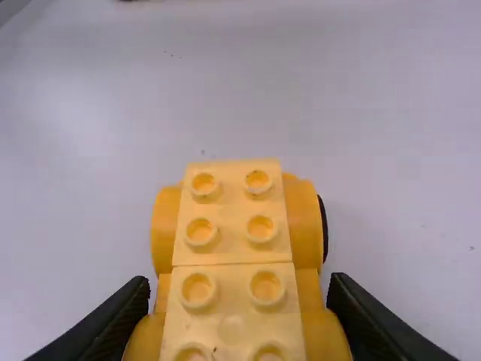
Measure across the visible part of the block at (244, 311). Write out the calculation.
Actual span ≈ 3.2 cm
Endpoints: (167, 311), (299, 311)
Span in pixels = 299 - 167 = 132 px
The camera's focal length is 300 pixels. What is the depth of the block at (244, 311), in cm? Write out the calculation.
Depth = focal length × actual span / span in pixels = 300 × 3.2 / 132 = 7.3 cm
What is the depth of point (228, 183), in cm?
9.7
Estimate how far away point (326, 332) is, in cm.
7.5
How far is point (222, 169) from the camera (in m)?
0.099
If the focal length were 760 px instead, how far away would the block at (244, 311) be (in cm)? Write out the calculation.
Depth = focal length × actual span / span in pixels = 760 × 3.2 / 132 = 18.4 cm
